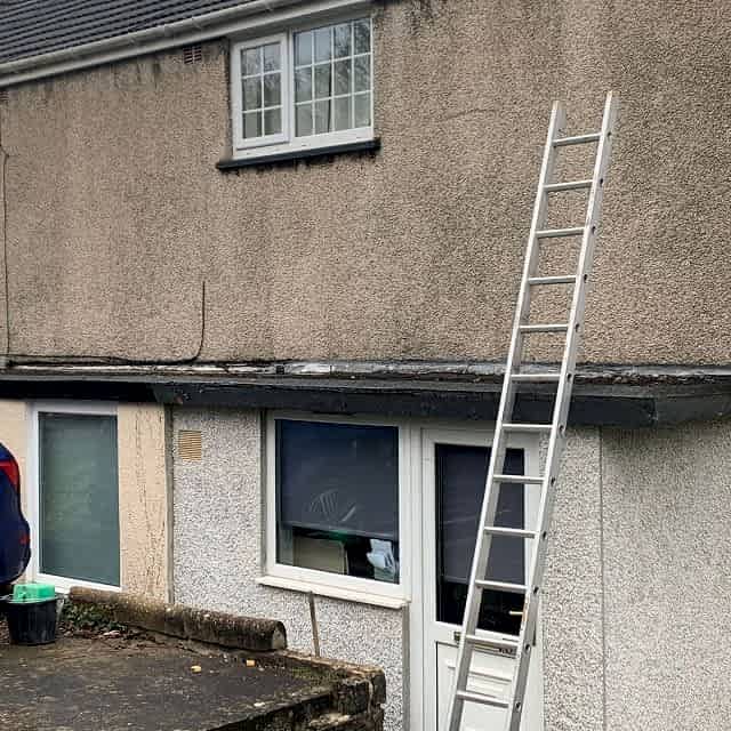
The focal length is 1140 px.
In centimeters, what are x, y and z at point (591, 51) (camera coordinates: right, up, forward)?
(155, 216, 788)

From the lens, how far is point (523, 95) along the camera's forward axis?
8.15 metres

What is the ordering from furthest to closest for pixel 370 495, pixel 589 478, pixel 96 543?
pixel 96 543 > pixel 370 495 > pixel 589 478

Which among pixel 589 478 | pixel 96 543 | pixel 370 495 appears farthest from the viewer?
pixel 96 543

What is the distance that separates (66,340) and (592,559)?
6033 millimetres

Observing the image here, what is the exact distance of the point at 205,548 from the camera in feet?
31.1

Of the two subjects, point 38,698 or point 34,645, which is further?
point 34,645

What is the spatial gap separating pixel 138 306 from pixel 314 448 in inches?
98.1

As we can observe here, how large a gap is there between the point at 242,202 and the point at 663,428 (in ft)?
13.9

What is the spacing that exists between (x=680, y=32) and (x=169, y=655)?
18.6 feet

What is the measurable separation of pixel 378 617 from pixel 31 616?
2706 millimetres

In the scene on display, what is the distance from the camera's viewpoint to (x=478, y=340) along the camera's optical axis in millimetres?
8352

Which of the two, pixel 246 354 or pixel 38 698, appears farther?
pixel 246 354

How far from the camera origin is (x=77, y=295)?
36.0 ft

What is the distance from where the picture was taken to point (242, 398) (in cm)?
889

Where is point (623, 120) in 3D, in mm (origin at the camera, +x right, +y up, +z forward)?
(1741, 1656, 7738)

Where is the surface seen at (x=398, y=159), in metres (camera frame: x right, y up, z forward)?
(0.25, 1.59, 8.81)

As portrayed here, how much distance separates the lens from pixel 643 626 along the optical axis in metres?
7.09

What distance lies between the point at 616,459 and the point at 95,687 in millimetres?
3773

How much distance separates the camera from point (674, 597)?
23.8 feet

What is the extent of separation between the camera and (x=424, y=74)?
8.68 meters

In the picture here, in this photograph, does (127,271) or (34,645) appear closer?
(34,645)

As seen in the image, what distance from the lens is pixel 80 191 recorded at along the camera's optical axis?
429 inches
